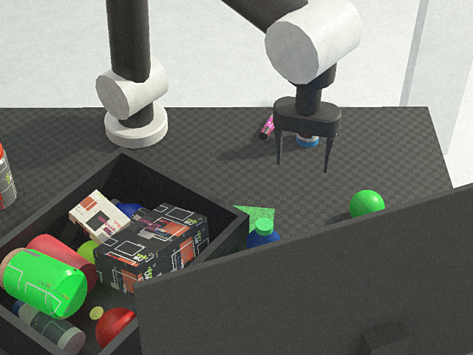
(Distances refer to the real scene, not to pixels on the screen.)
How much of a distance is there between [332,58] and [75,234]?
1.973 ft

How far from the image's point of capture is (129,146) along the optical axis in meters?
1.603

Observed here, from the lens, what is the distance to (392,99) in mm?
2819

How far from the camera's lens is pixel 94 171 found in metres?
1.385

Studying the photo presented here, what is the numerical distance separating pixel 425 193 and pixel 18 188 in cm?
82.0

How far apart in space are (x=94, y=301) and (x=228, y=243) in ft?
0.844

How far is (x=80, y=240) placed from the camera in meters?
1.418

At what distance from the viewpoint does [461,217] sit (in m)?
0.855

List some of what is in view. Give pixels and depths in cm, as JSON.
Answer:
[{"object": "bottle", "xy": [51, 328], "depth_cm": 121.8}, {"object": "box", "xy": [151, 247], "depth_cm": 119.6}]

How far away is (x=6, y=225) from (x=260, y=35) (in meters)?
1.885

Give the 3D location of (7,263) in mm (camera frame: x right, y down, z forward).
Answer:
(-365, 137, 1204)

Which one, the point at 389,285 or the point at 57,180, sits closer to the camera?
the point at 389,285

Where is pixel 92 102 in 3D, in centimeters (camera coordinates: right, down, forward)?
(-53.3, -27.7, 279.1)

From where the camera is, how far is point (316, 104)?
4.002ft

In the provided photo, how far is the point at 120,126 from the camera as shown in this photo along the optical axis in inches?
63.34

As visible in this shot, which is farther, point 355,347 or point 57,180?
point 57,180

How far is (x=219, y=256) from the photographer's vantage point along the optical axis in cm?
128.1

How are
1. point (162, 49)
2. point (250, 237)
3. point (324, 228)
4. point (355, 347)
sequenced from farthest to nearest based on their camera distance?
point (162, 49), point (250, 237), point (355, 347), point (324, 228)
